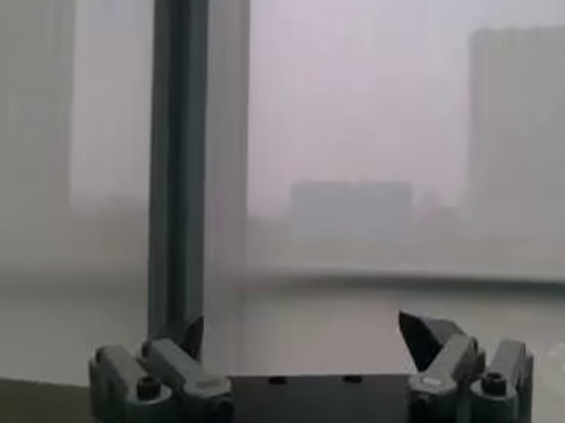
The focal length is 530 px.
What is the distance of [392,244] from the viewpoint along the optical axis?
2.765ft

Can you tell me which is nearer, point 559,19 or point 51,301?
point 559,19

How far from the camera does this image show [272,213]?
2.916 ft

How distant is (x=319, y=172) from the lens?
87.3 cm

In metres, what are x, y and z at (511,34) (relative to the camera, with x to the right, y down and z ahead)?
(0.353, -0.273, 0.801)

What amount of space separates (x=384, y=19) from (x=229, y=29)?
0.26 m

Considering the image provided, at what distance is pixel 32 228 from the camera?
0.95 meters

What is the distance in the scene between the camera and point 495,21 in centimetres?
80.6

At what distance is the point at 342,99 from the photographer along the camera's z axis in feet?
2.82

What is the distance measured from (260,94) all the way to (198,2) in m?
0.20

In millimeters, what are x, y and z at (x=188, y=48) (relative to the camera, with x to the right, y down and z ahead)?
(-165, -286, 914)

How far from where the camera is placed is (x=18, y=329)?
0.94 metres

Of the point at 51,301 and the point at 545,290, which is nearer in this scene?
the point at 545,290

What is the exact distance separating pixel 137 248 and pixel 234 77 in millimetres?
345

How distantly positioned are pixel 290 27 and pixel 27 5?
0.48 m

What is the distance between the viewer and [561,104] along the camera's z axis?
786 millimetres

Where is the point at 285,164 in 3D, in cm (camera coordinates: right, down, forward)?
(0.5, -7.9, 88.5)

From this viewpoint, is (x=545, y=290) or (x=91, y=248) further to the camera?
(x=91, y=248)

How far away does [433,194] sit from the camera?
0.83m

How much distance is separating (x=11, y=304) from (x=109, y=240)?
0.707ft

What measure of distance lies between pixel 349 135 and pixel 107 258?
1.551 ft
